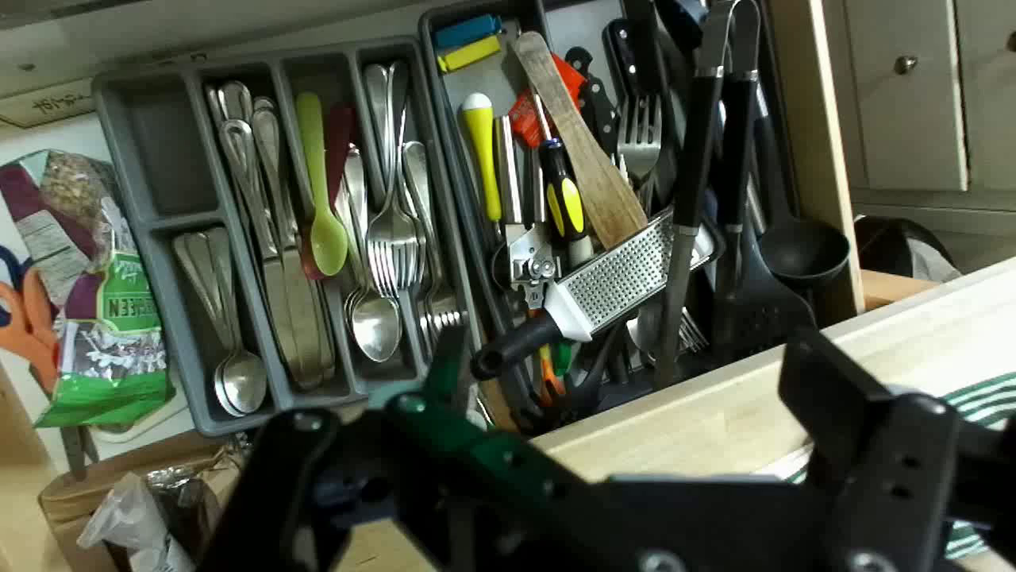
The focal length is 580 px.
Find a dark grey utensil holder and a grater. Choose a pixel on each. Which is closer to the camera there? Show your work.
Dark grey utensil holder: at (163, 151), depth ≈ 49.3 cm
Grater: at (619, 273), depth ≈ 55.8 cm
Depths: 49.3 < 55.8
Closer: dark grey utensil holder
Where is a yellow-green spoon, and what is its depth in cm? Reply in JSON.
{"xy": [327, 239], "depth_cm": 51.5}
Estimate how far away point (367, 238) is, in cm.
52.5
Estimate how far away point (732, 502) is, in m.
0.091
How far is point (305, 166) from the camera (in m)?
0.504
